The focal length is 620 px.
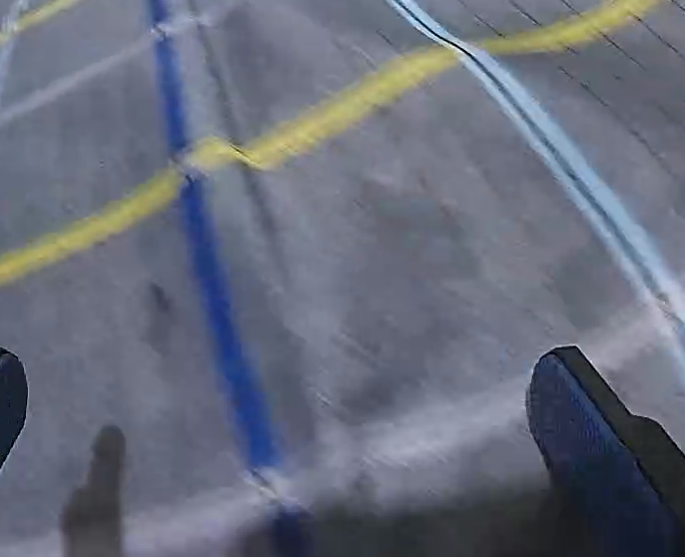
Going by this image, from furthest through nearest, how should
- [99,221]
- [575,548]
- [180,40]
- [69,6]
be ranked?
[69,6]
[180,40]
[99,221]
[575,548]

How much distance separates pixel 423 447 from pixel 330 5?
184mm

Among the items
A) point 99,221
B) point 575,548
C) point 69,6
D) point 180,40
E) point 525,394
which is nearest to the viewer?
point 575,548

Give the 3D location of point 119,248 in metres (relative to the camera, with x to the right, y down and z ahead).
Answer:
(-0.070, -0.008, 0.185)

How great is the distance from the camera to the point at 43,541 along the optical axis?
13.3 centimetres

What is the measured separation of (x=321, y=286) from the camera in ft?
0.51

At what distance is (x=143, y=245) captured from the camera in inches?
7.19

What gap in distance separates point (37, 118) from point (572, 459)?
258mm

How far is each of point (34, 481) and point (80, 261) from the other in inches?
2.97

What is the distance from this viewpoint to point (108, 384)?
15.6 cm

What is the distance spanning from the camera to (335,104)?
0.634 feet

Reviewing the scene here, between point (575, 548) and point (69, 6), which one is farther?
point (69, 6)

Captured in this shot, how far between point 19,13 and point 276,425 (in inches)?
14.03

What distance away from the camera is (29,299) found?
0.603 ft

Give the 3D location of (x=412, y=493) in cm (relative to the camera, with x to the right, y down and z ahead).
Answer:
(1.5, 4.4, 12.1)

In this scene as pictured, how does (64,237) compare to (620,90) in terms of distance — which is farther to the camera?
(64,237)

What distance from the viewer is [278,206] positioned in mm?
174

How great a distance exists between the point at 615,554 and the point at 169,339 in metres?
0.12

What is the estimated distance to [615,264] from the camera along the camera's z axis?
0.441 ft

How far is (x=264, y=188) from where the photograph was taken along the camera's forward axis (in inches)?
7.08

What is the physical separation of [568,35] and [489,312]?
11.0cm

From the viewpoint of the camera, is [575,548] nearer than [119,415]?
Yes

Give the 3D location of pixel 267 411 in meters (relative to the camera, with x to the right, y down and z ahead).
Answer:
(-0.017, 0.031, 0.140)
